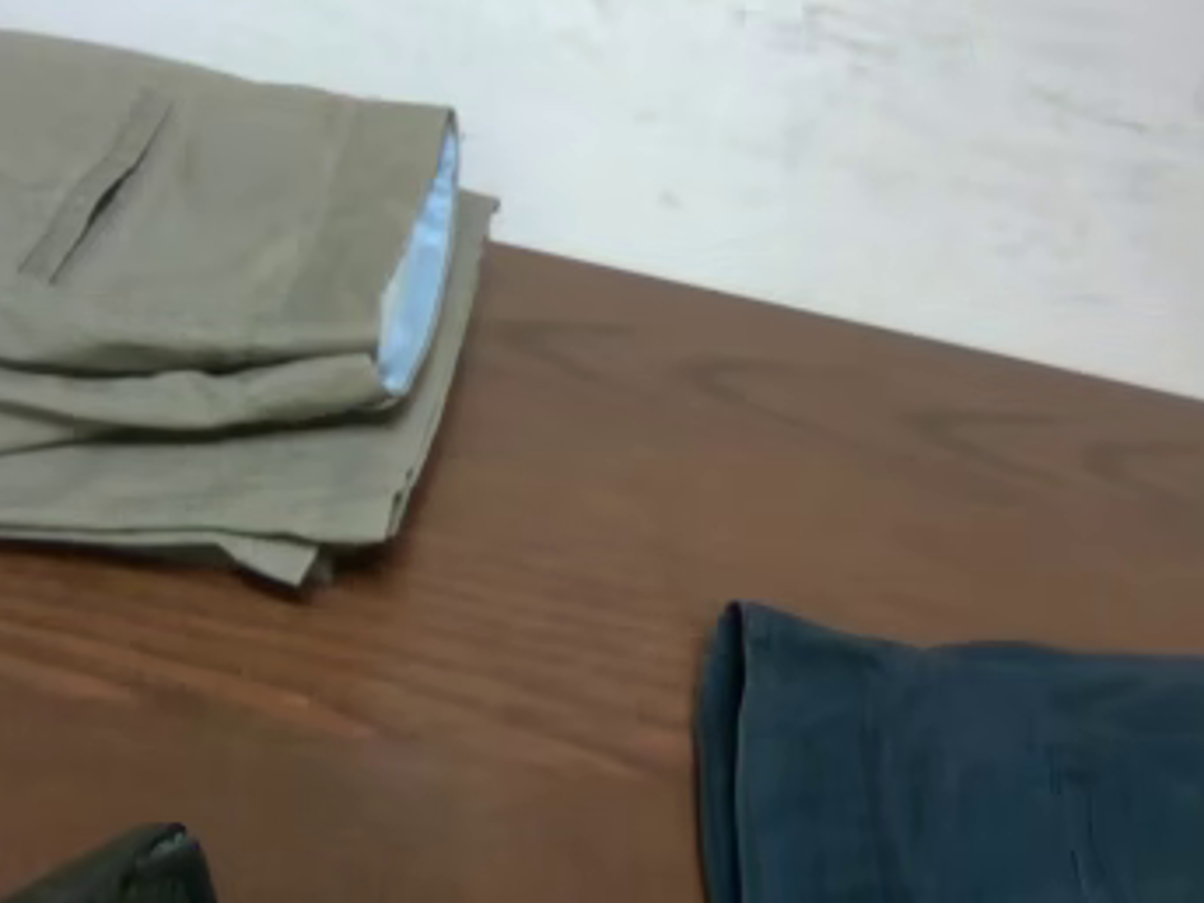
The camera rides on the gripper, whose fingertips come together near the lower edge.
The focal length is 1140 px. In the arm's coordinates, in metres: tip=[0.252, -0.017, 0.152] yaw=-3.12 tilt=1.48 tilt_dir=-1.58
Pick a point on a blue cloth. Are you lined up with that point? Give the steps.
Blue cloth: pixel (1006, 817)
Where the gripper would land, going straight down: below the image
Error right in the image ≈ 0.124 m
Error up in the image ≈ 0.169 m
Image right, in the arm's axes = (cos(yaw), sin(yaw)) = (cos(-3.12), sin(-3.12)) = (-1.000, -0.022)
Image up, in the arm's axes = (-sin(yaw), cos(yaw)) = (0.022, -1.000)
Move = error right × image right + error up × image up = 0.124 × (-1.000, -0.022) + 0.169 × (0.022, -1.000) = (-0.120, -0.172) m
Goal = tip + move = (0.252, -0.017) + (-0.120, -0.172) = (0.132, -0.189) m
Distance to move = √((-0.120)² + (-0.172)²) = 0.210 m
Lined up (within 0.02 m)? 0.210 ≥ 0.02, so no
